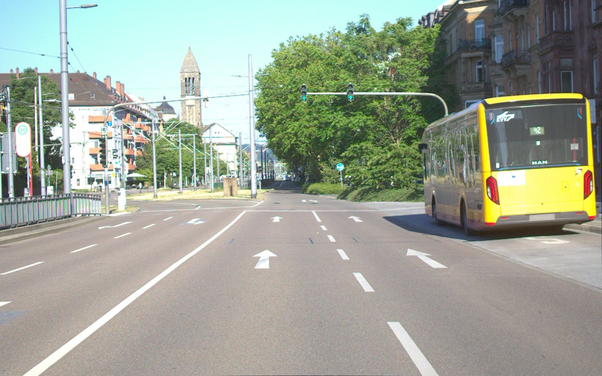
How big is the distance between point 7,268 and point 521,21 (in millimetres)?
56139

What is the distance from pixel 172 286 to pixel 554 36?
155 feet

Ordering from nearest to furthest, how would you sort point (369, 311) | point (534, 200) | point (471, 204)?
point (369, 311)
point (534, 200)
point (471, 204)

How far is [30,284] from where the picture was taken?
1672 cm

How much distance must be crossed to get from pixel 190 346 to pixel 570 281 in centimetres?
761

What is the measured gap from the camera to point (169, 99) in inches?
2057

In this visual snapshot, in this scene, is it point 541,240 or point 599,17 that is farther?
point 599,17

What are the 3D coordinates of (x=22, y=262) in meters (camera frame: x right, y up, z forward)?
(-5.69, -1.60, 22.12)

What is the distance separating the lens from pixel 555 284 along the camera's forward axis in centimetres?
1500

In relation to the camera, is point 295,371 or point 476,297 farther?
point 476,297

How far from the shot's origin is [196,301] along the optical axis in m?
13.0

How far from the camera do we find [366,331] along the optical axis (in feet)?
34.5

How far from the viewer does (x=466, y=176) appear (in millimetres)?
28141

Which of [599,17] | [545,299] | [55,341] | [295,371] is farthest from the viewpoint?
[599,17]

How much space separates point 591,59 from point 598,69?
0.71m

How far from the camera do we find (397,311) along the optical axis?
39.2 ft

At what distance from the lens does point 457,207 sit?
30242mm

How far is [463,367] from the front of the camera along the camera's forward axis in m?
8.61

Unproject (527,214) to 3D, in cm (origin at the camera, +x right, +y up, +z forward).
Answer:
(508, -68, 2391)

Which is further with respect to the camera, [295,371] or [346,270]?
[346,270]

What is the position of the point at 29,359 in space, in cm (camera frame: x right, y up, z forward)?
(-229, -148, 912)

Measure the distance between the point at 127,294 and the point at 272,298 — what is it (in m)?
1.99

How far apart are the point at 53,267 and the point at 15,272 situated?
1.24 m
